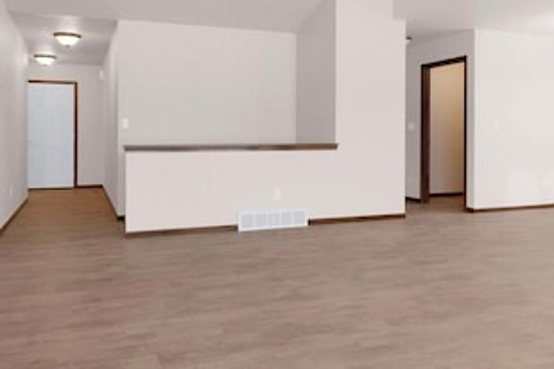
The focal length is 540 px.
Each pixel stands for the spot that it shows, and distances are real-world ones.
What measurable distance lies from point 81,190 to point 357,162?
635 cm

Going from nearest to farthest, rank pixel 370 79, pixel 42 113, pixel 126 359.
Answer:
1. pixel 126 359
2. pixel 370 79
3. pixel 42 113

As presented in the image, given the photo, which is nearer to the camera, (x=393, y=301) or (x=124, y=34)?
(x=393, y=301)

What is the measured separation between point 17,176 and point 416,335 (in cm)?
661

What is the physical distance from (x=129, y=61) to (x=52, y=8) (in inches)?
41.7

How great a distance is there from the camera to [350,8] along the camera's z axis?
6.20 metres

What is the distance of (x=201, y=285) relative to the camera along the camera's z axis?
3.78 metres

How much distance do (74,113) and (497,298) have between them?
945 centimetres

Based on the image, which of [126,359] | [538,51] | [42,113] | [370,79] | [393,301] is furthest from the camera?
[42,113]

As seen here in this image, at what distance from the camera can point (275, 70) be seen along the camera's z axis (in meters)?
7.52

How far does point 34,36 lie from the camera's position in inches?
319

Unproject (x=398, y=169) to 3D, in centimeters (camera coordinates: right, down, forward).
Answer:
(153, -20, 656)

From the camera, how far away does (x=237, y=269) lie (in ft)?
13.8

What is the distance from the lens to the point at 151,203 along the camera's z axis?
566 centimetres

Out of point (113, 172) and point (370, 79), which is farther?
point (113, 172)

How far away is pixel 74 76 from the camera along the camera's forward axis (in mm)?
10736

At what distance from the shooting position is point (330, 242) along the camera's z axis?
518 centimetres

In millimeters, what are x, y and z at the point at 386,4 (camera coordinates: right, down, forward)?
(1349, -2210, 6334)

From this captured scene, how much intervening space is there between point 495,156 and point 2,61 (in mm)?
6278

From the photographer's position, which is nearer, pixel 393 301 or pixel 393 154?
pixel 393 301

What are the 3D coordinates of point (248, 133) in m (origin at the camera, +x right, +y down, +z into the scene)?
(-0.38, -0.73, 7.48)

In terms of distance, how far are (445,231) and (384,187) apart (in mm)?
1069

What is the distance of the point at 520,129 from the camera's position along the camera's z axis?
7462 mm
